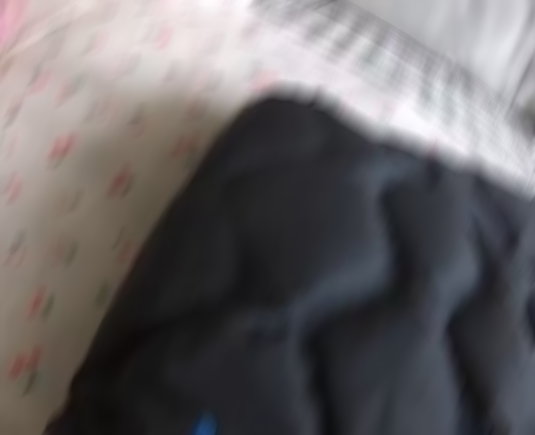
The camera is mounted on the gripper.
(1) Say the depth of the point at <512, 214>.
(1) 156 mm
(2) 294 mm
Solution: (2)
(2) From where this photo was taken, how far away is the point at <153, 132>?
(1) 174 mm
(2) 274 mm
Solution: (2)
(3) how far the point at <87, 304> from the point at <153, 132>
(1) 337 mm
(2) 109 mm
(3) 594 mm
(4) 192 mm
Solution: (2)
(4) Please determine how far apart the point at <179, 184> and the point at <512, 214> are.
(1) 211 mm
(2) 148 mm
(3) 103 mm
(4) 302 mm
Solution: (1)
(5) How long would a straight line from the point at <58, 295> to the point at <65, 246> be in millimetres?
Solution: 26 mm
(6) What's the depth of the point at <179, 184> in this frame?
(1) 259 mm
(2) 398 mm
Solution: (1)
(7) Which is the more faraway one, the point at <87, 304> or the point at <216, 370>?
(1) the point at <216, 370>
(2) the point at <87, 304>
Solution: (2)
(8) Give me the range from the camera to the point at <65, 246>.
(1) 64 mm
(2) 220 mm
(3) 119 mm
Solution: (2)
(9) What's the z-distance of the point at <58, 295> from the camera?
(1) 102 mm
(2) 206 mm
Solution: (2)
